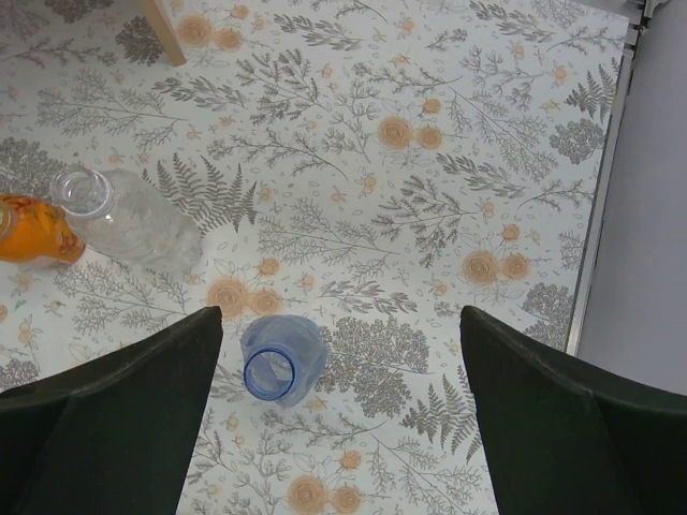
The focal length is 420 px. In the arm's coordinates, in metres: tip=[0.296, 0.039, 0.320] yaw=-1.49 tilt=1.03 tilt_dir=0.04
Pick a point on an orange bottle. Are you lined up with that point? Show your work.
Orange bottle: at (37, 236)
Going straight down, the gripper lands at: (329, 324)
Error right in the image ~ -0.265 m
Error up in the image ~ 0.078 m
Image right, in the arm's axes = (cos(yaw), sin(yaw)) = (cos(-1.49), sin(-1.49)) = (0.081, -0.997)
Image up, in the arm's axes = (-sin(yaw), cos(yaw)) = (0.997, 0.081)
Move = error right * image right + error up * image up = -0.265 * (0.081, -0.997) + 0.078 * (0.997, 0.081) = (0.056, 0.271) m
New position = tip + move = (0.296, 0.039) + (0.056, 0.271) = (0.352, 0.310) m
Length of the move = sqrt(0.056**2 + 0.271**2) = 0.277 m
Lined up (within 0.02 m)? 0.277 >= 0.02, so no
